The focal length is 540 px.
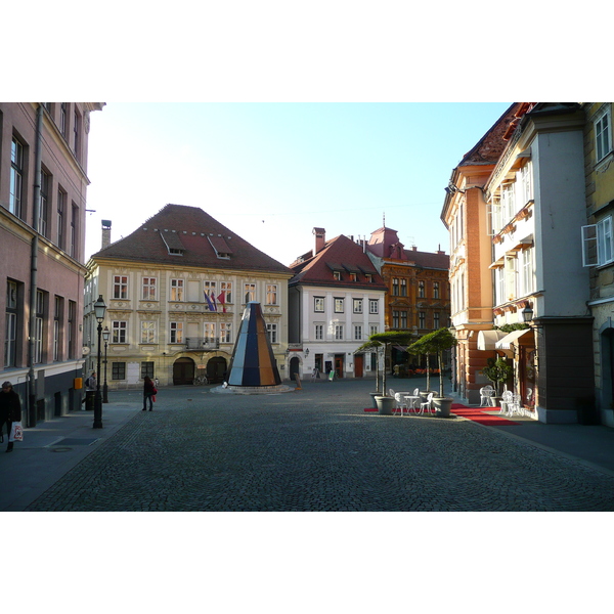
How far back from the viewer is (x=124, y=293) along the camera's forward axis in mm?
41938

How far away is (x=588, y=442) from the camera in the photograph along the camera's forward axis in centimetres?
1295

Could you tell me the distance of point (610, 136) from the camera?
14508 millimetres

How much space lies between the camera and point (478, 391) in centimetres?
2383

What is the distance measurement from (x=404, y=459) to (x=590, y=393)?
328 inches

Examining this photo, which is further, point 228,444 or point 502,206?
point 502,206

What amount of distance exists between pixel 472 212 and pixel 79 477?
805 inches

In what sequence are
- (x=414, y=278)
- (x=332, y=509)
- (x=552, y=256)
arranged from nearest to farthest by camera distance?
1. (x=332, y=509)
2. (x=552, y=256)
3. (x=414, y=278)

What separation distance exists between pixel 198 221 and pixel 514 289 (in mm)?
33388

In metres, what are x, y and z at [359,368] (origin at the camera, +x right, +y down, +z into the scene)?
(5.16, 6.06, 52.53)

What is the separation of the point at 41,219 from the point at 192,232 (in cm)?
2957

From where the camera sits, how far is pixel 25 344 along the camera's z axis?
15148mm

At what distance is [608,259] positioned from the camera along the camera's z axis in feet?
49.2

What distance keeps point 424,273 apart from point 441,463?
2036 inches

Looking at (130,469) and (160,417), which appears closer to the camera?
(130,469)

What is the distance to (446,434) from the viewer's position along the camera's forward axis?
1481 centimetres

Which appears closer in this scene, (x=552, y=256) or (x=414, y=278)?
(x=552, y=256)

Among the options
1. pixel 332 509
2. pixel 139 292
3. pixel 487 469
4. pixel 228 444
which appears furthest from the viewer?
pixel 139 292

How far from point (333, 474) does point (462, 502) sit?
2.58 metres

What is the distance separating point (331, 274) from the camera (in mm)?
52719

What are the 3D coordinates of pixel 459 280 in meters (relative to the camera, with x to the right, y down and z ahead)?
(7.96, -1.36, 27.94)

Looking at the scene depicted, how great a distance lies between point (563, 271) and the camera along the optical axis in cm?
1652

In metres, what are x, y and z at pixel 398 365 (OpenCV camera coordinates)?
(9.22, 5.92, 54.00)
